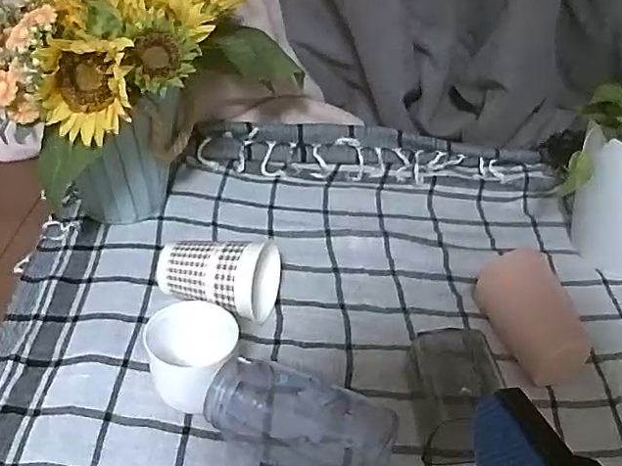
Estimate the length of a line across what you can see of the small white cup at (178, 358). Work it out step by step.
Real size ≈ 7.9 cm
Edges: (159, 394), (209, 303)
Size in pixels = sqrt((209 - 159)^2 + (394 - 303)^2) = 104 px
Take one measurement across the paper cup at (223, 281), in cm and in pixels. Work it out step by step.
Real size ≈ 11.2 cm
Edges: (157, 281), (278, 281)
Size in pixels = 278 - 157 = 121 px
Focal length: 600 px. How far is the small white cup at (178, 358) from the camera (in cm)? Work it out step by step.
Depth = focal length * real size / size in pixels = 600 * 7.9 / 104 = 45.6 cm
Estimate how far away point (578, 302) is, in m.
0.537
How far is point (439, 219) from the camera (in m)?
0.658
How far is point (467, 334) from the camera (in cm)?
51.0
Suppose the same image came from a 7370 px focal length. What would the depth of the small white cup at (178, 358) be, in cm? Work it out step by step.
Depth = focal length * real size / size in pixels = 7370 * 7.9 / 104 = 559.8 cm
